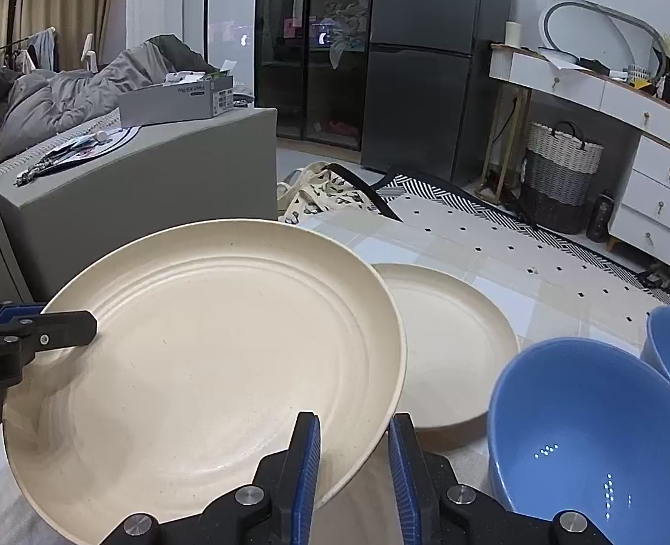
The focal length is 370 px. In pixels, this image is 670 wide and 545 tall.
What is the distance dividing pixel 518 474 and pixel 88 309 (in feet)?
0.935

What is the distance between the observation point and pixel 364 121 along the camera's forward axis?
5.873 ft

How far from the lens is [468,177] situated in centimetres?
175.7

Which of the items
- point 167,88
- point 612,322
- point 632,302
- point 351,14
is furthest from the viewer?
point 351,14

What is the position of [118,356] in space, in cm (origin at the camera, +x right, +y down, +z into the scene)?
(-11.9, 4.1, 17.3)

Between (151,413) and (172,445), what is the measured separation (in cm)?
2.2

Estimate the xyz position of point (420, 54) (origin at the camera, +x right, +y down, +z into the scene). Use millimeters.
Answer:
(358, -991, 1426)

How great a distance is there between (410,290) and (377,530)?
0.804 ft

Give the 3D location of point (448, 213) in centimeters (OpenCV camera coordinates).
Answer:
(45.9, -25.1, 146.7)

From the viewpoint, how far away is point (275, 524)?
2.51 inches

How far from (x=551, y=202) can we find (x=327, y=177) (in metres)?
0.972

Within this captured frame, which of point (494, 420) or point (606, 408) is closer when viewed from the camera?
point (494, 420)

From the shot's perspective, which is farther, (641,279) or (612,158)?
(612,158)

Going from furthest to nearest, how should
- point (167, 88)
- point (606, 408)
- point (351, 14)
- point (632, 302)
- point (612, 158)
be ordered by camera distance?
point (351, 14), point (612, 158), point (632, 302), point (167, 88), point (606, 408)

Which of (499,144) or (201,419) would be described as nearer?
(201,419)

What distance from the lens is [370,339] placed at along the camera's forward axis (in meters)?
0.165

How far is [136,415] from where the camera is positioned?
148 mm

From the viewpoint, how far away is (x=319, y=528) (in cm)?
17.8

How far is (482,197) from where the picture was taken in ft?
5.424

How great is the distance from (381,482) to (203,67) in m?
1.187

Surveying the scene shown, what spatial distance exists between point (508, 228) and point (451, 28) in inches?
35.61

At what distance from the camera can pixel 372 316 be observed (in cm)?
17.1

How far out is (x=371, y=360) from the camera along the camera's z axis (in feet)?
0.515
